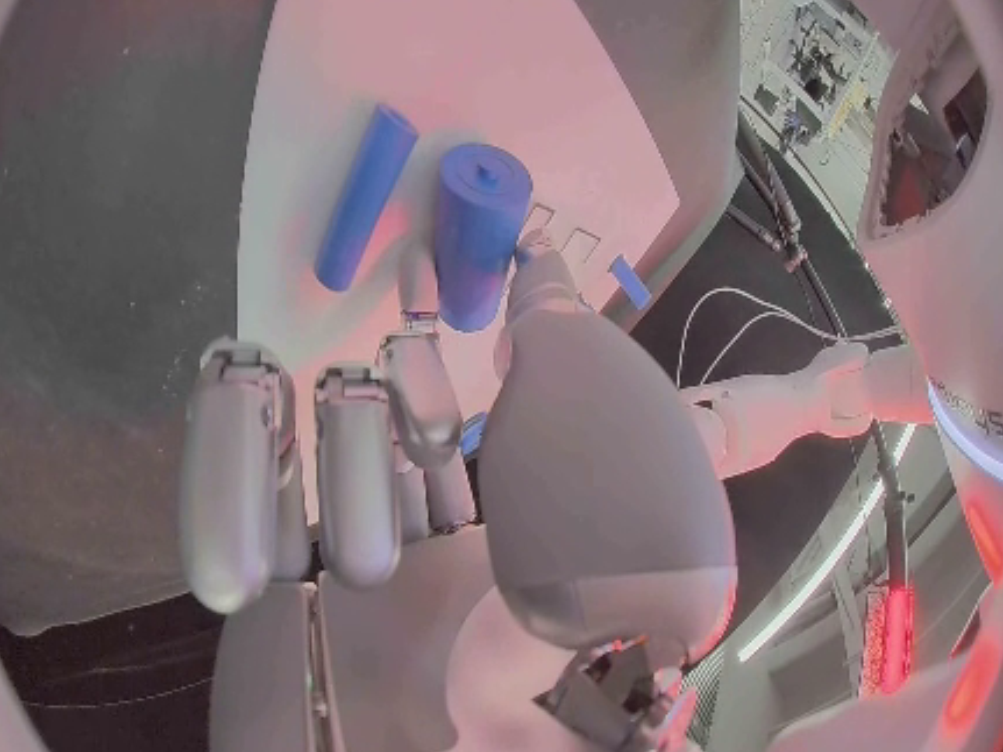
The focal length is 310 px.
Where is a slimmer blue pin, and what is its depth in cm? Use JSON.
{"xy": [368, 201], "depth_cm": 8.6}
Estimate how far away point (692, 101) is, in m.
0.181
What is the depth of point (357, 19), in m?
0.061
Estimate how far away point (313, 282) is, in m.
0.110
